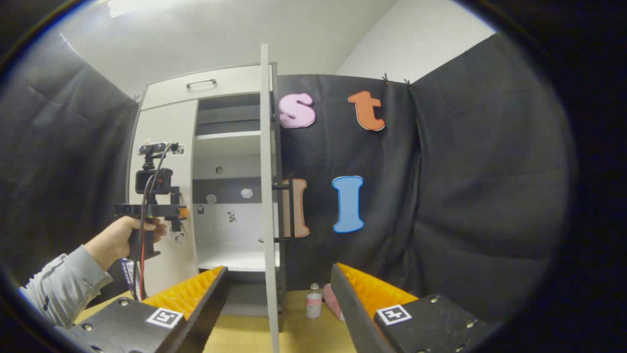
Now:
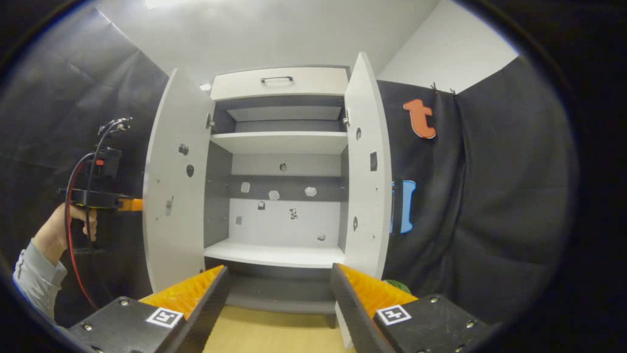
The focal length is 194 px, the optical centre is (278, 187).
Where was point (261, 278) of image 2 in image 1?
hidden
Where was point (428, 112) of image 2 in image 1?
[377, 103]
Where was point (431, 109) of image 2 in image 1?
[380, 100]
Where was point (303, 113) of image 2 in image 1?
[233, 114]
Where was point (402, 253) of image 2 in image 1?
[355, 252]
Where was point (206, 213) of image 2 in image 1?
hidden
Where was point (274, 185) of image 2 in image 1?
[211, 189]
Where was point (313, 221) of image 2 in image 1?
[252, 223]
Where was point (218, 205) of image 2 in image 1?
hidden
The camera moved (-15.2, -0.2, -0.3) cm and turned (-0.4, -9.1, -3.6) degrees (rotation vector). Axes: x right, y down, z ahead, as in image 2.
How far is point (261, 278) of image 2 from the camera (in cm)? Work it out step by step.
Match in image 1: hidden, so can't triangulate
Depth by eye ≈ 86.4 cm
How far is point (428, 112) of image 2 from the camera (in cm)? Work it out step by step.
Match in image 1: (377, 103)
Lens distortion: too large to triangulate
Depth by eye ≈ 82.5 cm
